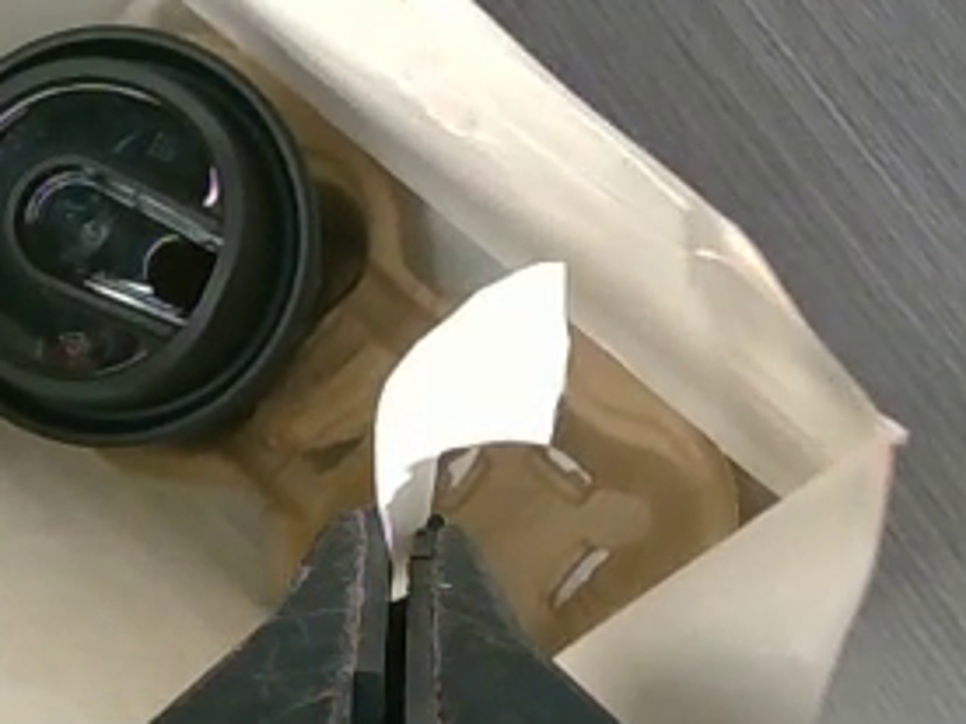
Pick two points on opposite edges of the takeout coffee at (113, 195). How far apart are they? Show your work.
Actual span ≈ 8.5 cm
Edges: (113, 29), (113, 445)
Span in pixels = 445 - 29 = 416 px
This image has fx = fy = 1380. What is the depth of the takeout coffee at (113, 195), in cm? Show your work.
Distance from the camera = focal length · actual span / span in pixels = 1380 · 8.5 / 416 = 28.2 cm
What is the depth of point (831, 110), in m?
0.37
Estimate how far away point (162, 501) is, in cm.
32.9
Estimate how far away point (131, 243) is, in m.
0.28
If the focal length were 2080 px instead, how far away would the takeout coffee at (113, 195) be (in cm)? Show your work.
Distance from the camera = focal length · actual span / span in pixels = 2080 · 8.5 / 416 = 42.5 cm
